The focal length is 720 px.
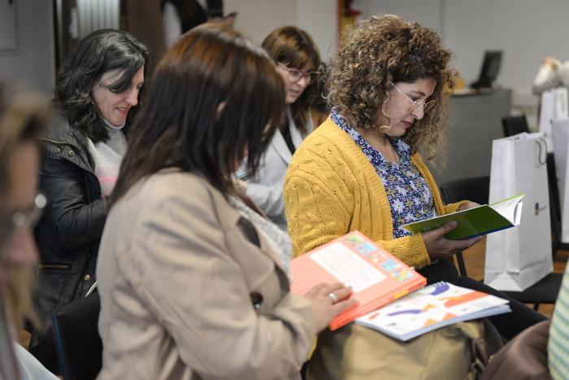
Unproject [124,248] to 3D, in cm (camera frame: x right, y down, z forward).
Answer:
(-26, 10, 118)

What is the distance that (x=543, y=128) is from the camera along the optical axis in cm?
472

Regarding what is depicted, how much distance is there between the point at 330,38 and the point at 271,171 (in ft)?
16.3

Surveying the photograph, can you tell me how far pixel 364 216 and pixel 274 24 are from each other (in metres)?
5.22

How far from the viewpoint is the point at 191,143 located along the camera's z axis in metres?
1.22

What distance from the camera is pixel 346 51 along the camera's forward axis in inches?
87.5

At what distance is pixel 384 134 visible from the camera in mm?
2232

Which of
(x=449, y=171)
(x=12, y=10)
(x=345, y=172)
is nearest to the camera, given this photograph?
(x=345, y=172)

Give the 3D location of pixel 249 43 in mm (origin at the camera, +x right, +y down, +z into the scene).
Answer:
(-62, -255, 1265)

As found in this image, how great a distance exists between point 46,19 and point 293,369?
177 inches

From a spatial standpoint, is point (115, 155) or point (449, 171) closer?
point (115, 155)

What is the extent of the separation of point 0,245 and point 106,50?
1467 millimetres

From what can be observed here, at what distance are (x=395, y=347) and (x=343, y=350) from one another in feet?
0.35

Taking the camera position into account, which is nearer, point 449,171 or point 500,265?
point 500,265

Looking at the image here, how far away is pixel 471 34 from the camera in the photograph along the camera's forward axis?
351 inches

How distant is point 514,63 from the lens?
28.4ft

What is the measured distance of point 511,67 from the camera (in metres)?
8.66

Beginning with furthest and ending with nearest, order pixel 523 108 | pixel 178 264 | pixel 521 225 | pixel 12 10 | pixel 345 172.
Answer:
pixel 523 108, pixel 12 10, pixel 521 225, pixel 345 172, pixel 178 264

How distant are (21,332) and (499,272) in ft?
7.79

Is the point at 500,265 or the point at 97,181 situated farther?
the point at 500,265

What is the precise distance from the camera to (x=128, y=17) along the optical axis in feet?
17.0

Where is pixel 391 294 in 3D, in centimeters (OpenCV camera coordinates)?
(23, 22, 155)

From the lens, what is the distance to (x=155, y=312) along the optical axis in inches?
46.7
